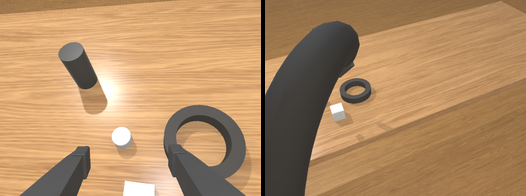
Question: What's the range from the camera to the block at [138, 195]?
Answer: 221 millimetres

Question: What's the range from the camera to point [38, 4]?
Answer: 1931 millimetres

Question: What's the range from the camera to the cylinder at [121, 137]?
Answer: 279 millimetres

